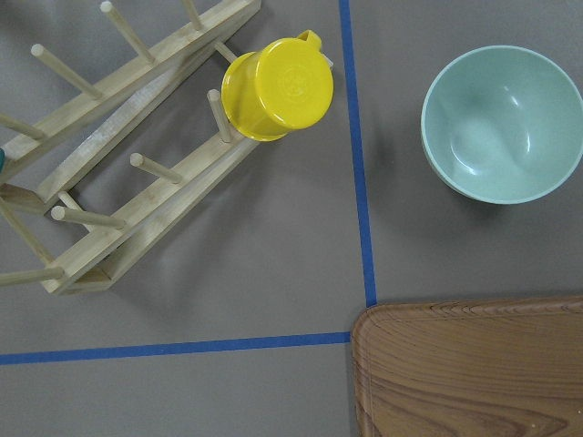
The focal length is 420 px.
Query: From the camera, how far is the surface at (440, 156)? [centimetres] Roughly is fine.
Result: Its depth is about 39 cm.
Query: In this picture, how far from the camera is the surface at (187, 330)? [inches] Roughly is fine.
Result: About 16 in.
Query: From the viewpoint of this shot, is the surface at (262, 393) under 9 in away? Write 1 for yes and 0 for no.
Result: 0
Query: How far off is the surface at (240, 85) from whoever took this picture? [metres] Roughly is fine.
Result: Looks like 0.33 m.
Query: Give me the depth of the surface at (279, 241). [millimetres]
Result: Roughly 412 mm from the viewpoint.
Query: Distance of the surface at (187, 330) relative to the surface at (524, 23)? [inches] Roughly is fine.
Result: approx 18 in
